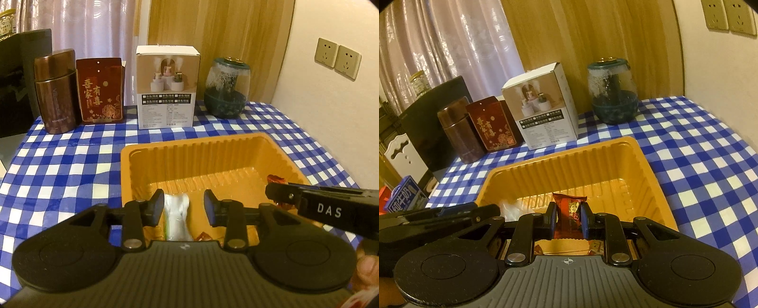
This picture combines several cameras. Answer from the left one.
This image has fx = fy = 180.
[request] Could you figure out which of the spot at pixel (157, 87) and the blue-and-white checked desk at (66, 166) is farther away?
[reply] The spot at pixel (157, 87).
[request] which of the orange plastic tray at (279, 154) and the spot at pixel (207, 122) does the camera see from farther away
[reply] The spot at pixel (207, 122).
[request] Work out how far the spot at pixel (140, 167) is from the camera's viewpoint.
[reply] 27.3 cm.
